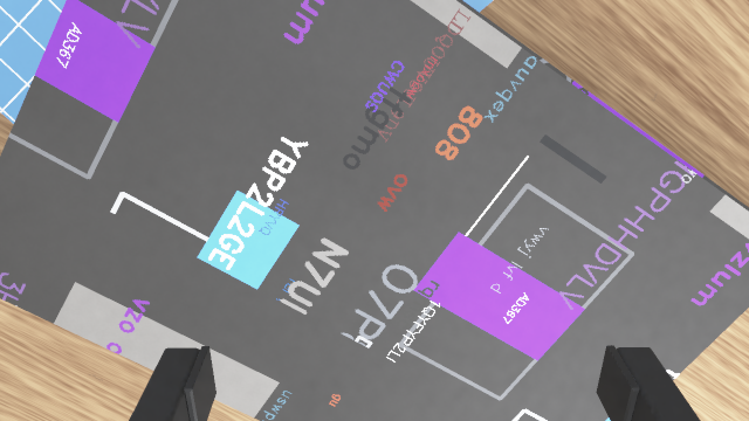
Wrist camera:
<question>For the fingers to point straight at the book @ column 355, row 211, how much horizontal and vertical travel is needed? Report lengths in mm.</question>
<answer>Left 14 mm, then up 20 mm</answer>
<question>gripper-frame offset to the spot at pixel column 453, row 126?
[1] right 15 mm, then up 46 mm, then forward 51 mm
[2] right 15 mm, then down 46 mm, then forward 51 mm</question>
<answer>1</answer>
<question>Robot, how far up or down in your own frame do you need to shift to line up with the spot at pixel column 316, row 178?
[1] up 30 mm
[2] down 30 mm</question>
<answer>1</answer>
<question>Current distance from fingertips to the spot at pixel column 403, row 7?
[1] 94 mm
[2] 48 mm</question>
<answer>1</answer>
